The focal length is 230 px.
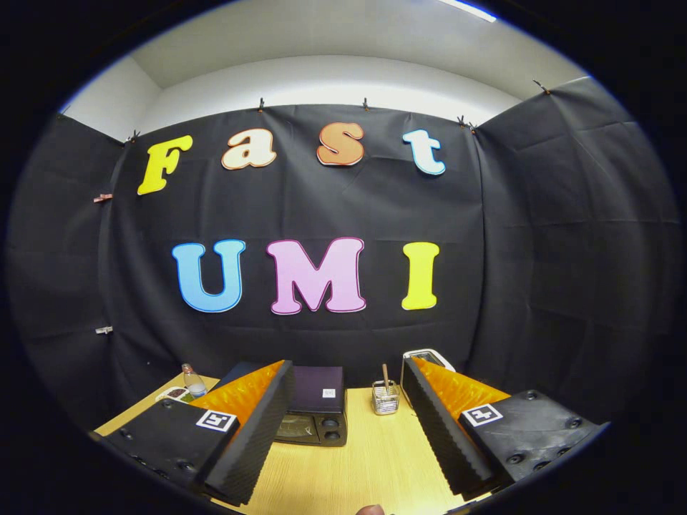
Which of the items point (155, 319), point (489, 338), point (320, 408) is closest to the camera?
point (320, 408)

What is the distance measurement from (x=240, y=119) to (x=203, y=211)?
1.922 feet

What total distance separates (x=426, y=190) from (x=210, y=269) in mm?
1035

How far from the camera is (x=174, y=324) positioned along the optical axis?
807 mm

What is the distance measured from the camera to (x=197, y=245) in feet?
2.788

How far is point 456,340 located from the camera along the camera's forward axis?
3.178 feet

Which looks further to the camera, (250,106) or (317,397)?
(250,106)

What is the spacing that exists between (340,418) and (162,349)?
0.929 meters

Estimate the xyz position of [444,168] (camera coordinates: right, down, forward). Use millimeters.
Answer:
(511, -528, 1041)

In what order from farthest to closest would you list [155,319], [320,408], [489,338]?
1. [489,338]
2. [155,319]
3. [320,408]

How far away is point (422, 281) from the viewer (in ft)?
3.141

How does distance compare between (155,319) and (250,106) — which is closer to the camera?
(155,319)

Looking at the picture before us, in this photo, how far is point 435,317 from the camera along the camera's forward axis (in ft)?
3.135

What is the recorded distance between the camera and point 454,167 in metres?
1.044

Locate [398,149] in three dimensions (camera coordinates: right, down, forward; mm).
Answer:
(265, -606, 1012)

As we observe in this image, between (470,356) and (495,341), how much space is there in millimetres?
172

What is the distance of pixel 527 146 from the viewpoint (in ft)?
2.507

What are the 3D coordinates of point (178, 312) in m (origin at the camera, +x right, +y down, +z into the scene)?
(-0.725, 0.264, 0.817)

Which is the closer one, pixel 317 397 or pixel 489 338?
pixel 317 397

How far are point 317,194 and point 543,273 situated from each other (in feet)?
3.489

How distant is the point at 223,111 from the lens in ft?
3.019

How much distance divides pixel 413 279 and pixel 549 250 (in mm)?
655

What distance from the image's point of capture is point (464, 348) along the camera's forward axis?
979 mm
